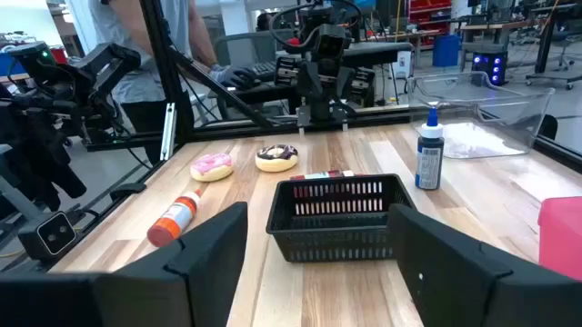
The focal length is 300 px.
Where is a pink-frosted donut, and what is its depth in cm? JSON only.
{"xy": [211, 168], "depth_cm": 54.3}
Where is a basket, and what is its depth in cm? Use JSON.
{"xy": [328, 217], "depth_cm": 39.4}
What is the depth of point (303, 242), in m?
0.31
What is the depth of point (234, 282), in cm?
9.0
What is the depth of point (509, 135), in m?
0.51
